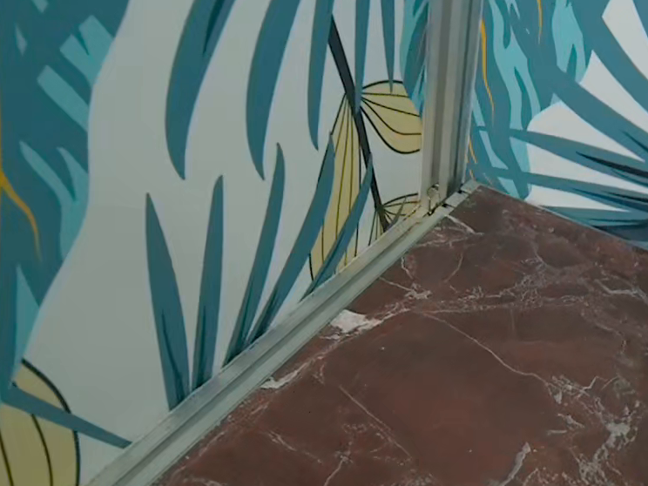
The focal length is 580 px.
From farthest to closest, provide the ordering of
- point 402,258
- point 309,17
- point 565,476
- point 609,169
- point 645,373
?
point 609,169, point 402,258, point 309,17, point 645,373, point 565,476

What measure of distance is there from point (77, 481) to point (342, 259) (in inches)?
9.51

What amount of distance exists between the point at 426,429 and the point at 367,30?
27.2 cm

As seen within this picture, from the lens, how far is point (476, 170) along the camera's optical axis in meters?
0.568

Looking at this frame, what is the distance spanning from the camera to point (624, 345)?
361mm

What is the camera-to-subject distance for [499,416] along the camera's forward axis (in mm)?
322

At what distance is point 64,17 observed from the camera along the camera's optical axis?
0.964 ft

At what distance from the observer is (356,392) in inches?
13.63

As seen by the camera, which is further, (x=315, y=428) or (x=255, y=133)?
(x=255, y=133)

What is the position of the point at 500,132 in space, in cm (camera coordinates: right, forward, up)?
(16.2, 53.4, 9.6)

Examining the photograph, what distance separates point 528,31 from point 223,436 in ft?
1.224

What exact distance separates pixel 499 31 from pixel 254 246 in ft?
0.873

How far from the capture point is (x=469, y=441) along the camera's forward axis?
31.1cm

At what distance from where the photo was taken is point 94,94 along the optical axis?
1.025 ft

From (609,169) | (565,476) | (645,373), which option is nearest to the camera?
(565,476)

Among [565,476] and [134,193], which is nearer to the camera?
[565,476]

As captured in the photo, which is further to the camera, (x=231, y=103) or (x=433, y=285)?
(x=433, y=285)

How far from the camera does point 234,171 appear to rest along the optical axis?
392 millimetres

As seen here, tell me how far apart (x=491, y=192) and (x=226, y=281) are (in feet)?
0.801

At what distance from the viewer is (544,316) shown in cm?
38.8

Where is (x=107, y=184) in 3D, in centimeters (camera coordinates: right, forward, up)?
(-9.5, 33.0, 2.3)

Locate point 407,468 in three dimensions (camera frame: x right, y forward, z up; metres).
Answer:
(0.043, 0.302, -0.112)

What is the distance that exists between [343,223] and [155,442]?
209 mm
